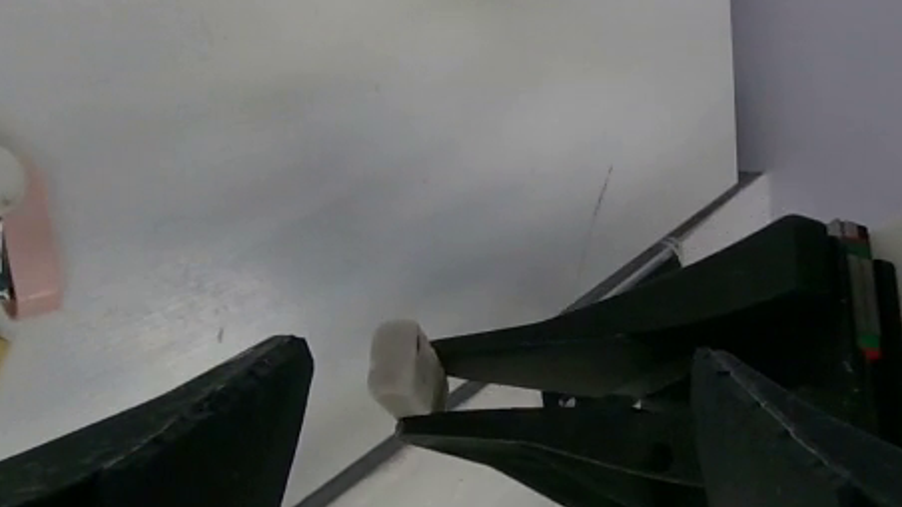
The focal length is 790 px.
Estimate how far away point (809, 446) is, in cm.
9.2
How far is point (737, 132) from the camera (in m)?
0.812
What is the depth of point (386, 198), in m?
0.434
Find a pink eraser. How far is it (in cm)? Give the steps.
Position in the image: (28, 224)
Edges: (30, 166), (34, 316)
Span in pixels = sqrt((34 - 30)^2 + (316 - 166)^2) = 150 px
Physical span: about 5.5 cm
Distance = focal length * physical span / span in pixels = 790 * 5.5 / 150 = 29.0 cm
